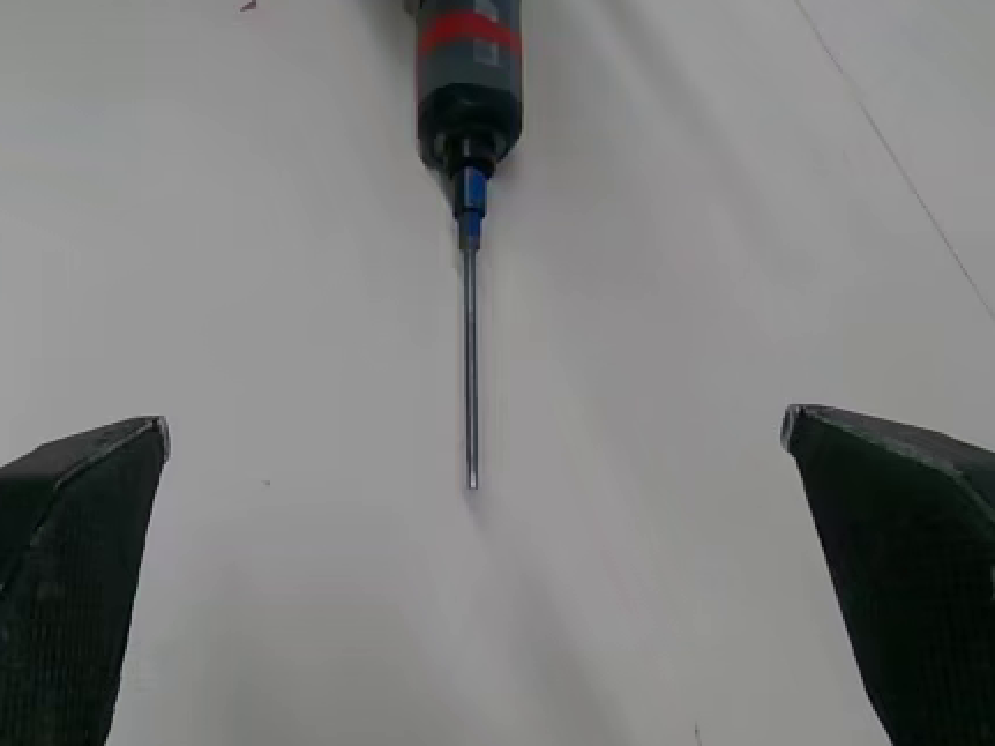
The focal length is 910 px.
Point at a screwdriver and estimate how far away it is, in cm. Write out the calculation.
Location: (469, 58)
Endpoints: (420, 148), (512, 146)
Size in the image = sqrt((512 - 420)**2 + (148 - 146)**2) = 92 px
Actual size ~ 2.9 cm
Depth = focal length * actual size / size in the image = 910 * 2.9 / 92 = 28.7 cm
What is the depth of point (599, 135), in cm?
31.4
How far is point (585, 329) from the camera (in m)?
0.279
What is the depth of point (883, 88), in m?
0.374
